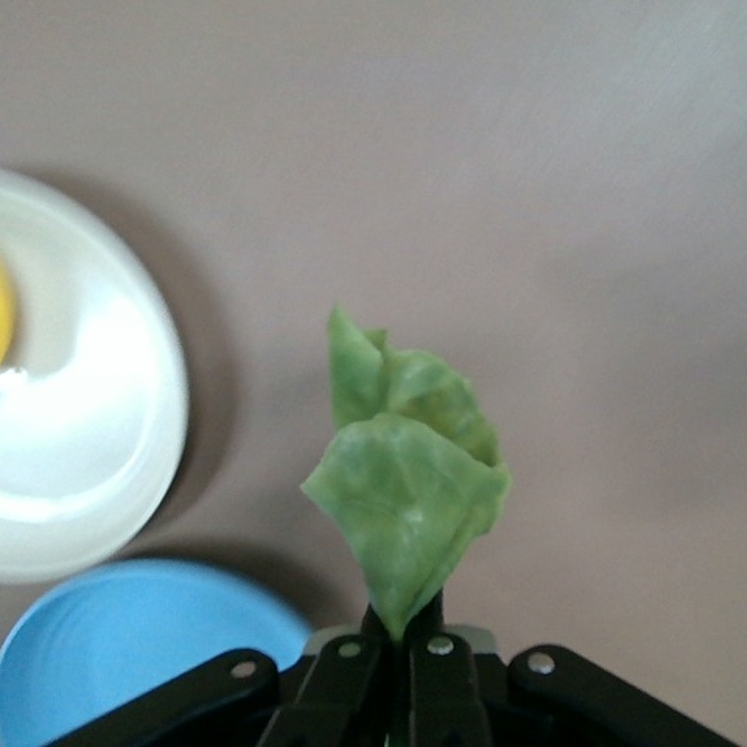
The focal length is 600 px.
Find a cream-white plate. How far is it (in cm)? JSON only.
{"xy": [64, 452], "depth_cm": 30.9}
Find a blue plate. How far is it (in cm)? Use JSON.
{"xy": [126, 626], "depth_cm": 33.6}
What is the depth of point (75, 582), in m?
0.320
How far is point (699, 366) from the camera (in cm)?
29.2
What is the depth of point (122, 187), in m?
0.285
